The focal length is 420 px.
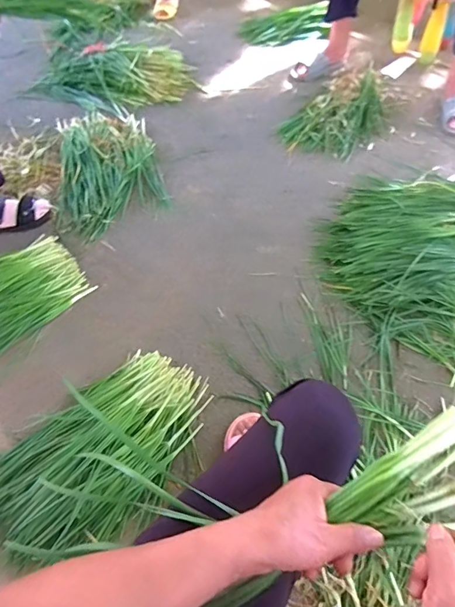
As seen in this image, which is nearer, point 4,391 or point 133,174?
point 4,391

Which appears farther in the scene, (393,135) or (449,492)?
(393,135)

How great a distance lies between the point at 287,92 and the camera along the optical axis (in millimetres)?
1581

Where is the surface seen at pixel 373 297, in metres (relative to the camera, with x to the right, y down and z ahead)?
(0.354, -0.013, 1.018)

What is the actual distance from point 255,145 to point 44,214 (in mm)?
700

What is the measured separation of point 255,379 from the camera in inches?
36.93

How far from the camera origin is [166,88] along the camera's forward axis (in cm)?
154.2

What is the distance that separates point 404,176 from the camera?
4.274 feet

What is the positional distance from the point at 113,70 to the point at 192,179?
62.3 centimetres

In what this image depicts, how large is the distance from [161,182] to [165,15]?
1.181 metres

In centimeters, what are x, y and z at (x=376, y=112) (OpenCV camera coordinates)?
(52.3, -67.1, 147.4)

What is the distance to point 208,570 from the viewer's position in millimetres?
321

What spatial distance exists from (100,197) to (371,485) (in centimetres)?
110.2

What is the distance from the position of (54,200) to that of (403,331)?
3.410ft

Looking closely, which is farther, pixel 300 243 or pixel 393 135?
pixel 393 135

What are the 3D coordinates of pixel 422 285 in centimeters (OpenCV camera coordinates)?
(47.0, -4.3, 101.1)

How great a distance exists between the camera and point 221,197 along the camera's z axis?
1.239m

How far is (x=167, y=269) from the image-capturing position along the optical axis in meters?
1.106

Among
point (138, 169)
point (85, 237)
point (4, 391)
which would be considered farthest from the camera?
point (138, 169)

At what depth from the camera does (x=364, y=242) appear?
1108 mm

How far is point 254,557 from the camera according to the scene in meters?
0.329

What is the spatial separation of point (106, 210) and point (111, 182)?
0.324 ft

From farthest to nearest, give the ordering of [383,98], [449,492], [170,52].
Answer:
[170,52], [383,98], [449,492]
